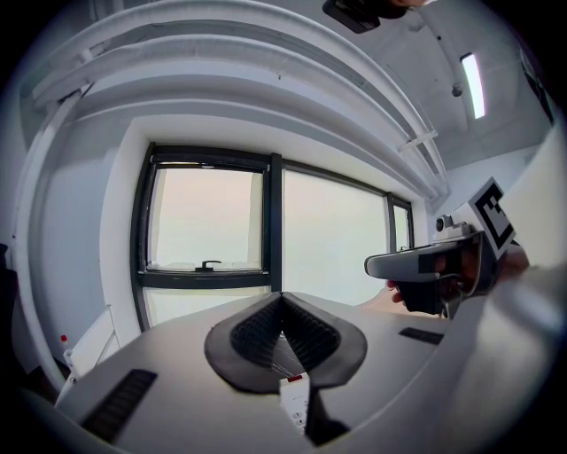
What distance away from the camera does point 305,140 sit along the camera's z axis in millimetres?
754

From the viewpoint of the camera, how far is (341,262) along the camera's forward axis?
115.1cm

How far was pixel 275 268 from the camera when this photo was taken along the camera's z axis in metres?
0.842

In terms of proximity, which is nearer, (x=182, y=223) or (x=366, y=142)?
(x=182, y=223)

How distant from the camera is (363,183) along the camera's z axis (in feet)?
4.311

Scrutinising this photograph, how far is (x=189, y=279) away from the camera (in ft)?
2.266

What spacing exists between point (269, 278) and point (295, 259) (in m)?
0.255

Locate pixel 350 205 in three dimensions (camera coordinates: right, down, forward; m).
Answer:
(0.706, -0.217, 1.269)

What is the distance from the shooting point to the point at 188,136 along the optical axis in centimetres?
65.6

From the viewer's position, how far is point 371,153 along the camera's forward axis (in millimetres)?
1008

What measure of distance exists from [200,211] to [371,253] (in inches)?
66.36

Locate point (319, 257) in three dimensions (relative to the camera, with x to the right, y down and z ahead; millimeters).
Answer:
(316, 259, 1070)

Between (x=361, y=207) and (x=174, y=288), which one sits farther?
(x=361, y=207)

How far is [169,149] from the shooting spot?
2.216ft

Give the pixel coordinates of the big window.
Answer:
(207, 221)

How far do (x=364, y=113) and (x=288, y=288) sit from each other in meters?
1.360

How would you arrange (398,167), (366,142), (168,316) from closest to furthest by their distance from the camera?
1. (168,316)
2. (366,142)
3. (398,167)

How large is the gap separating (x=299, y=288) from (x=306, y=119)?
122.9cm
